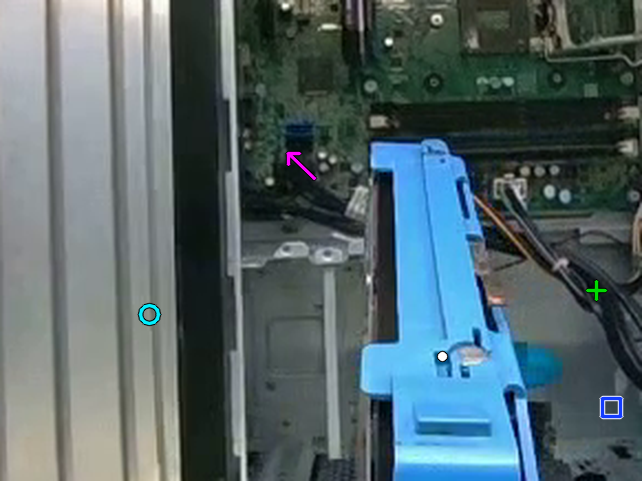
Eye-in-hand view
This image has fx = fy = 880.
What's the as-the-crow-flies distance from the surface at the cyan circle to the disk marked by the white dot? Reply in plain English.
Around 424 millimeters.
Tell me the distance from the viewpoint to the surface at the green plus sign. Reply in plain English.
It's roughly 456 millimeters from the lens.
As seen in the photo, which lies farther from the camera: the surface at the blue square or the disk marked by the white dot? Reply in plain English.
the surface at the blue square
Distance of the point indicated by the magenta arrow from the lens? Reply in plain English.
Its depth is about 523 millimeters.
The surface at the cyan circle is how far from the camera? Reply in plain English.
553 millimeters from the camera.
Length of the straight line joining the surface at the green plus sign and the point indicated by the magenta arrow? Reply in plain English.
Straight line: 194 millimeters.
